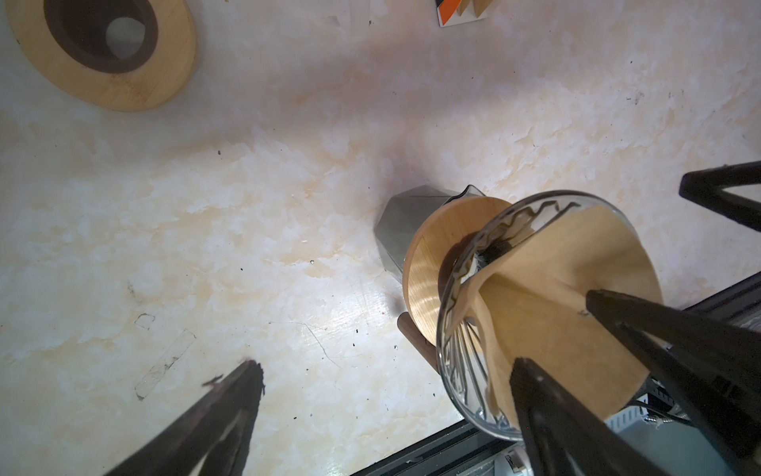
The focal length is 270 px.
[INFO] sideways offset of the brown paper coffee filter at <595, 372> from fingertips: right by 10.3 cm
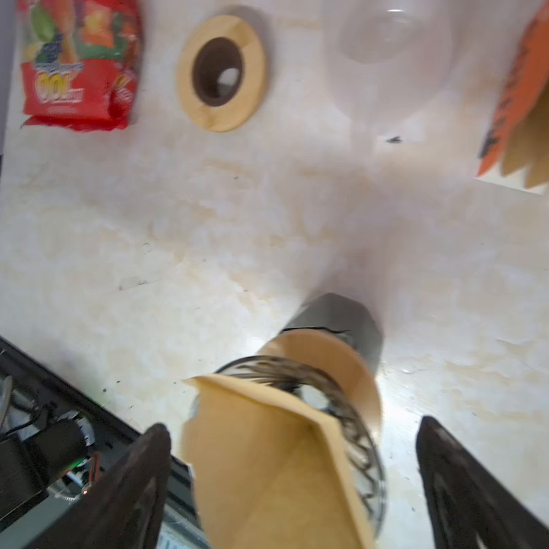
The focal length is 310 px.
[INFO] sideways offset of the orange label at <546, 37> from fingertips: right by 15.8 cm
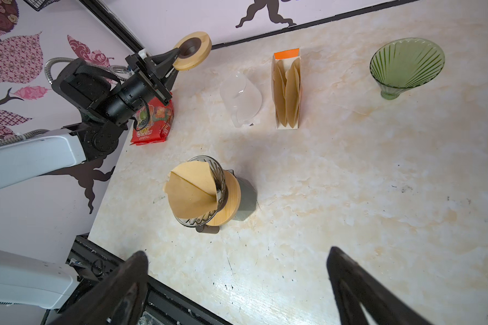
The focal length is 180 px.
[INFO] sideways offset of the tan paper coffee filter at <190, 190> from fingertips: left by 7.8 cm
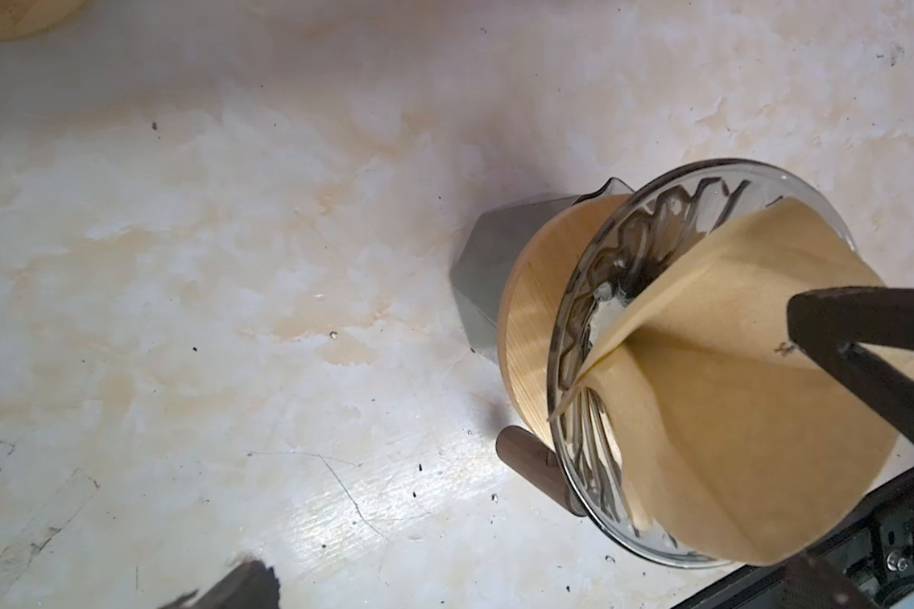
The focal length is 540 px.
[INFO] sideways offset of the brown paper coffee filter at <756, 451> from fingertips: right by 7.3 cm
